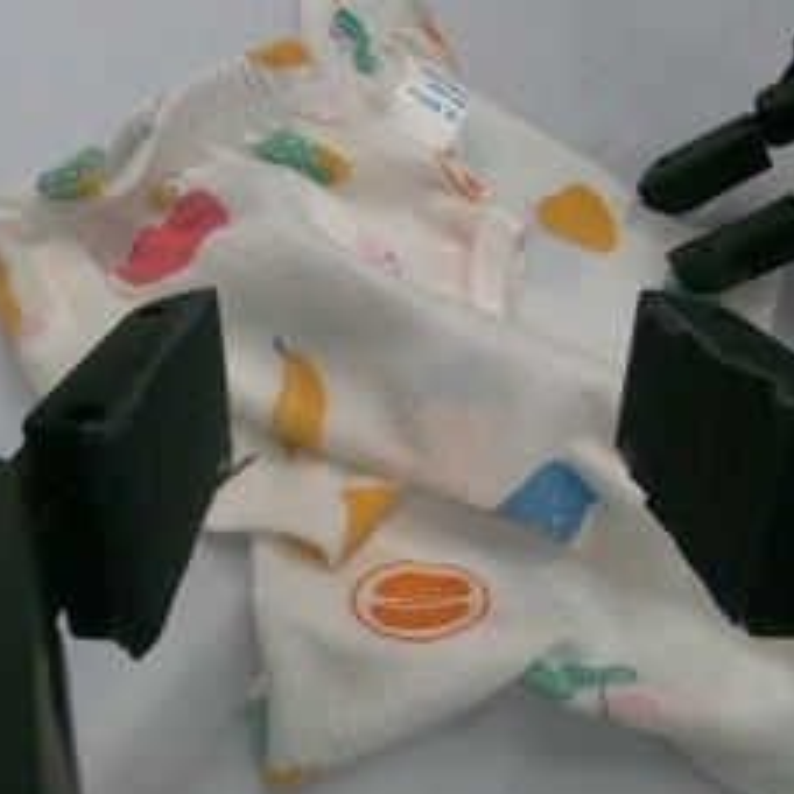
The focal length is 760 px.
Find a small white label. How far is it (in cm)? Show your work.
Pixel: (428, 103)
Opposite edges: (399, 86), (460, 121)
Size in pixels = sqrt((460 - 399)^2 + (121 - 86)^2) = 70 px
Actual size ≈ 2.0 cm
Distance = focal length * actual size / size in pixels = 760 * 2.0 / 70 = 21.7 cm
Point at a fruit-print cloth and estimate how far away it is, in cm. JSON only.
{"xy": [428, 267], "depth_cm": 20.5}
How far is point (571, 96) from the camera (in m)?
0.292
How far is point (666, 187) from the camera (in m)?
0.256
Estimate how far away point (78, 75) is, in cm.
22.9
